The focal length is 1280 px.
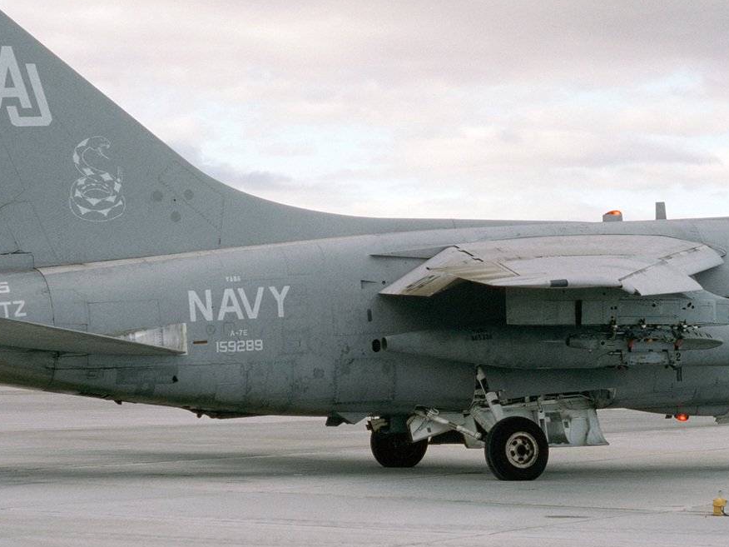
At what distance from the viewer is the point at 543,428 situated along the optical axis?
62.4ft

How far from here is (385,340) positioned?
1909 cm

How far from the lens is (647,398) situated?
65.2ft

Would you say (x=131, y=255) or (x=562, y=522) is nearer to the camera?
(x=562, y=522)

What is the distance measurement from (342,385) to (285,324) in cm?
127

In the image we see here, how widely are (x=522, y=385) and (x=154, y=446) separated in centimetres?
1073

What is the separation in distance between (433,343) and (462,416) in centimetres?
162

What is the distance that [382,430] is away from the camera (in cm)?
2126

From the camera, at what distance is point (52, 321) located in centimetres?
1735

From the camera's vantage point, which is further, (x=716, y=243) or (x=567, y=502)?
(x=716, y=243)

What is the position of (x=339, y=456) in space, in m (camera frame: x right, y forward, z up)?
(-0.45, 24.03, -3.40)

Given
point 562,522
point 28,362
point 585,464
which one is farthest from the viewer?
point 585,464

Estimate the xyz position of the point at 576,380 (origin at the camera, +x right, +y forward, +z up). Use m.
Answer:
(3.21, 19.44, -1.62)

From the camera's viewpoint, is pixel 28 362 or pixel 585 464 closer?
pixel 28 362

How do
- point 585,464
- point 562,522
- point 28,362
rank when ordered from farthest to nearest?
point 585,464 → point 28,362 → point 562,522

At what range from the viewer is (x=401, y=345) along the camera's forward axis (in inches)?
748

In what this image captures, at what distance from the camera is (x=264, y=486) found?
57.7 ft

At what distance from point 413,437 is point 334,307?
2.54 metres

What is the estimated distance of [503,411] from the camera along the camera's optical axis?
18865 millimetres

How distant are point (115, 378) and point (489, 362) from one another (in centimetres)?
539

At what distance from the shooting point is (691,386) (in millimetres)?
20052

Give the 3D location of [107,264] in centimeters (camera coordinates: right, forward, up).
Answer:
(-361, 1820, 13)

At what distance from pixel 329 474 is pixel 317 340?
2425 mm
